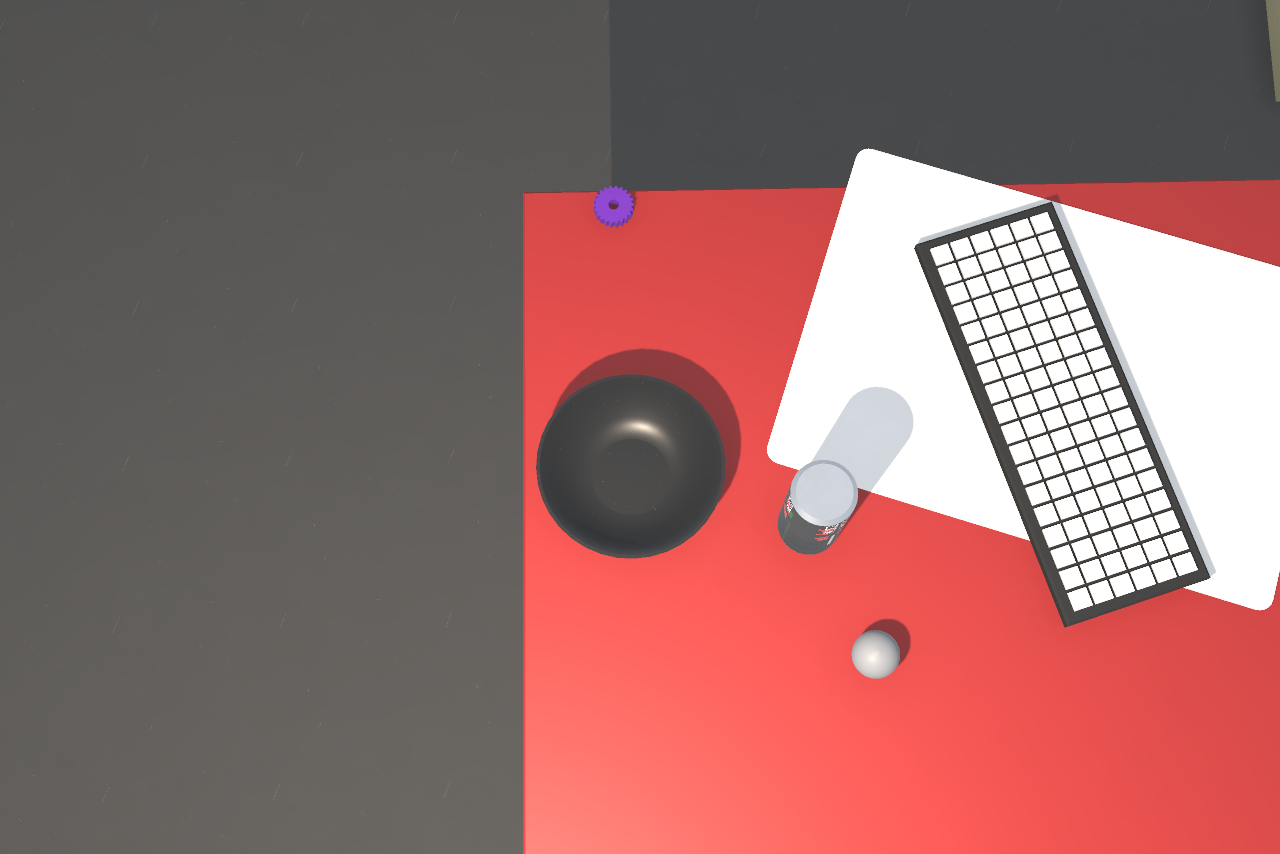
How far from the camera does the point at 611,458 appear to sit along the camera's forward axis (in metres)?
1.422

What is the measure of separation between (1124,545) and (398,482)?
0.961m

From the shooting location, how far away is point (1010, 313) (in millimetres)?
1440

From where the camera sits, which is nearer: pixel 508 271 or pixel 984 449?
pixel 984 449

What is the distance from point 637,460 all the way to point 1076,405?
0.382 meters

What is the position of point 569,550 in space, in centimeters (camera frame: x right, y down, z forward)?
(-6.0, 10.6, 140.6)

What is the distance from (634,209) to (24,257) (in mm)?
1006

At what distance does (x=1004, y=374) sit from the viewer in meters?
1.426

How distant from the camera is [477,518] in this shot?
2.026 m

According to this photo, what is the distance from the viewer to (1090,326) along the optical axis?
1439mm

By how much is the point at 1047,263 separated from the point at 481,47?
0.996 meters

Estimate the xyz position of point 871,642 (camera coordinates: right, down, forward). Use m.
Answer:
(0.190, 0.177, 1.349)

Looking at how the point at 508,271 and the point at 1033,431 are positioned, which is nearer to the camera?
the point at 1033,431

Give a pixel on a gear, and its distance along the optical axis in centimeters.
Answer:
[615,199], 147.6 centimeters

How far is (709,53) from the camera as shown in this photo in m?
2.185

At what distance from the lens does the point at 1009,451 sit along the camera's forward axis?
55.60 inches

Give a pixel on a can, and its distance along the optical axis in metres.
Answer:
[817, 506], 1.279 metres

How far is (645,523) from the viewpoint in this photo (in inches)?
55.37
